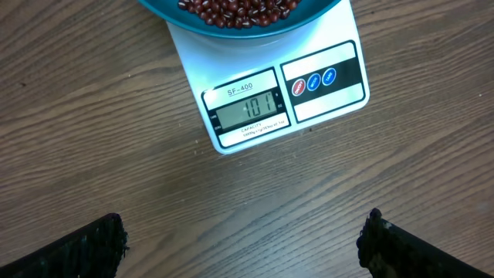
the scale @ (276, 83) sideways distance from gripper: Right 2.6 centimeters.
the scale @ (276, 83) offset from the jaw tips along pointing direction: 15.1 centimeters.
